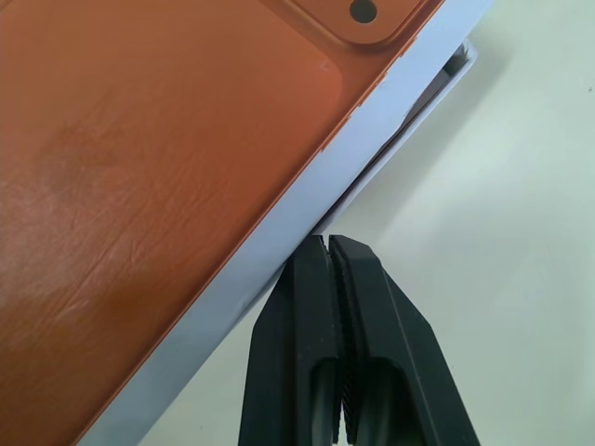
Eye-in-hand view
(1) What distance separates pixel (187, 137) from the camera?
Solution: 3.3 inches
(2) What distance separates pixel (343, 182) from the camera?
Solution: 3.4 inches
(3) What distance separates pixel (345, 375) from the camera?
Solution: 2.5 inches
